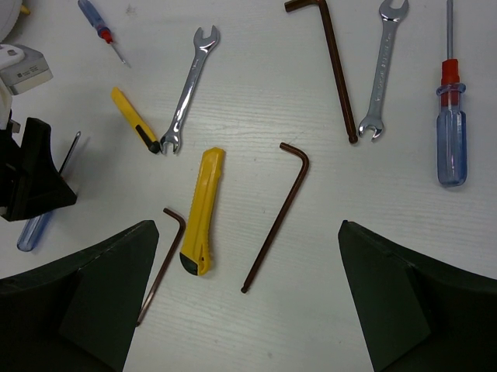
Would a rightward swipe starting at the long hex key @ <283, 146>, as seen by the camera, head toward the small hex key @ <168, 212>? Return JSON.
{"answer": "no"}

To bring the small hex key @ <168, 212> and the gripper together by moving only the gripper, which way should it go in the camera view: left or right? Return JSON.
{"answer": "left"}

If you crop this photo a little at a time from the top edge, which of the small hex key @ <168, 212> or the long hex key @ <283, 146> gets cut off first? Return JSON.
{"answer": "the long hex key"}

